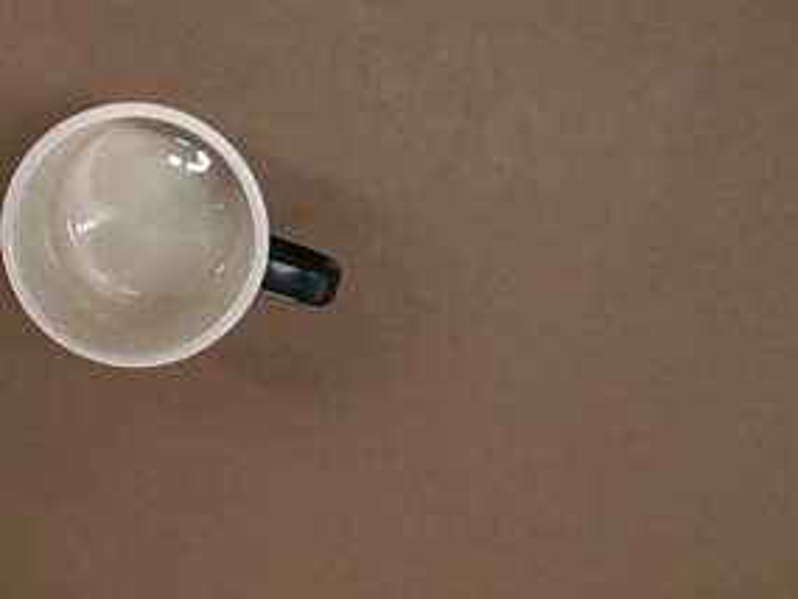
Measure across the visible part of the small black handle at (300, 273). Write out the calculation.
True size ≈ 2.7 cm
Edges: (269, 262), (338, 287)
Apparent size = √((338 − 269)² + (287 − 262)²) = 73 px
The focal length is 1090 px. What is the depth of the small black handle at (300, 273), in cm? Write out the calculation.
Distance = focal length × true size / apparent size = 1090 × 2.7 / 73 = 40.3 cm
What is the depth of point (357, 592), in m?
0.488
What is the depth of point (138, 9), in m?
0.456
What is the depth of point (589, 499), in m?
0.485
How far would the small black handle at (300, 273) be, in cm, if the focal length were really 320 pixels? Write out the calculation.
Distance = focal length × true size / apparent size = 320 × 2.7 / 73 = 11.8 cm
